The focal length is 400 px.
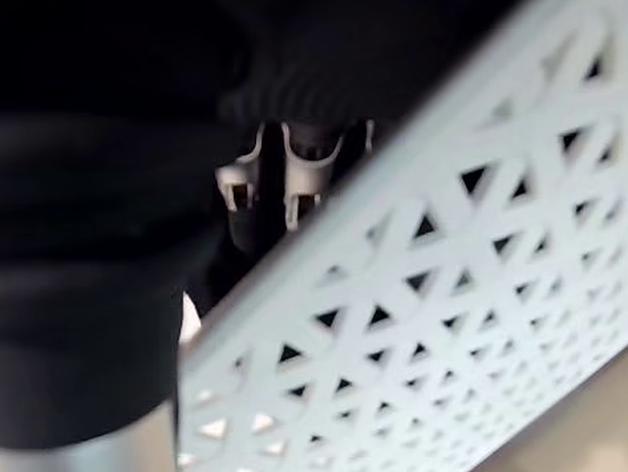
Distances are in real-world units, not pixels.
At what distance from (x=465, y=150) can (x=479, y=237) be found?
2.1cm

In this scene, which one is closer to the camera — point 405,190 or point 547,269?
point 405,190

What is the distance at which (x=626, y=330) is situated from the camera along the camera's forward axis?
13.9 cm

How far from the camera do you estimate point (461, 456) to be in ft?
0.457

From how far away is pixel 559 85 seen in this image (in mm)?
71

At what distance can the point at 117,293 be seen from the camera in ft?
0.154

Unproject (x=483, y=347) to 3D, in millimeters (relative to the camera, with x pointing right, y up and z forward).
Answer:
(46, -30, 107)

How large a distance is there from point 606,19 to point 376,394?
85 millimetres

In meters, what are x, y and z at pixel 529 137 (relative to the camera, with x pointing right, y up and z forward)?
(0.038, 0.017, 0.074)

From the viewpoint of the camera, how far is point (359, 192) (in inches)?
2.68

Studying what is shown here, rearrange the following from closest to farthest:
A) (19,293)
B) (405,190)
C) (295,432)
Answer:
(19,293)
(405,190)
(295,432)

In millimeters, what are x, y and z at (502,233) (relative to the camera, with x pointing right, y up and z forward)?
(40, 0, 86)

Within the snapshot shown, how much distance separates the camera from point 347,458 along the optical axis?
11.0 centimetres

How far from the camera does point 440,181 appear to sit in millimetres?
72

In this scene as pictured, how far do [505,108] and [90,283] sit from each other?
6.7 centimetres

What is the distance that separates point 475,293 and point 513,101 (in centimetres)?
4.3

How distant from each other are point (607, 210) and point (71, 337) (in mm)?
109

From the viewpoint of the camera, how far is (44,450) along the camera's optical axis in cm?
5.1

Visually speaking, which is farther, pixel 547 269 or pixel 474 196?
pixel 547 269

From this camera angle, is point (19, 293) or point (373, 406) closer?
point (19, 293)

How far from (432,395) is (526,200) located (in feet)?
0.193

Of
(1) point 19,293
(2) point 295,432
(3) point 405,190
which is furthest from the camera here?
(2) point 295,432

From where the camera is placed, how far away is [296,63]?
0.054m
